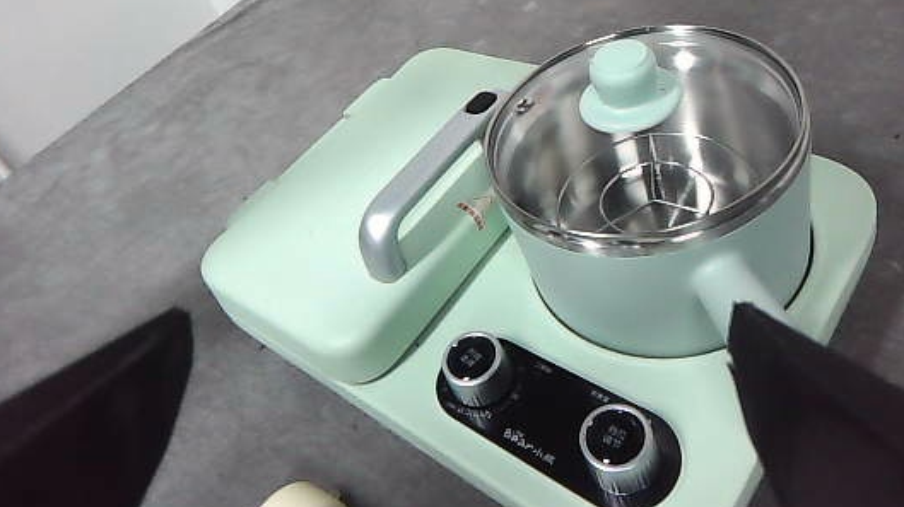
[request] How far is the steel rack at (643, 190) from the end effector fingertips?
[reply] 11.7 inches
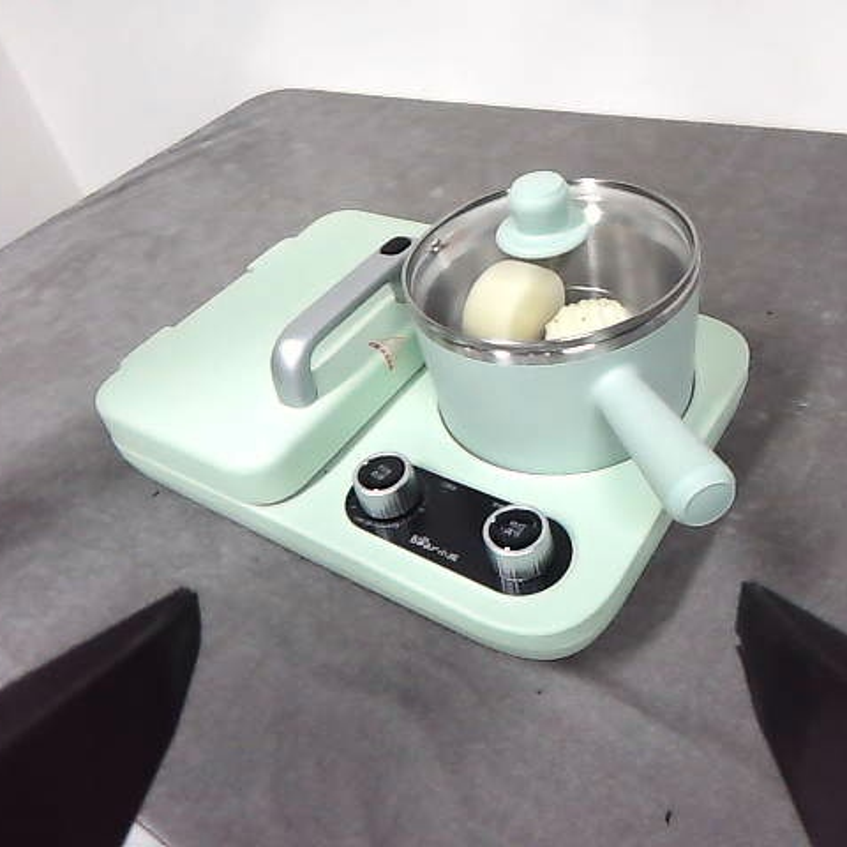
[request] How far is the smooth bun at (516, 300) from the end effector fingertips?
[reply] 13.1 inches
